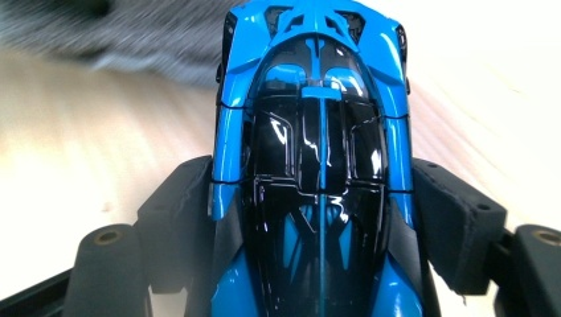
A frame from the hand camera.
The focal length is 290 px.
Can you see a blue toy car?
Yes.
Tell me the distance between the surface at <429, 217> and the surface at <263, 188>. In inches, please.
1.7 inches.
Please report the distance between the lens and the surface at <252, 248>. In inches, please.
2.9 inches.
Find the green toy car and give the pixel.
Not in this picture.
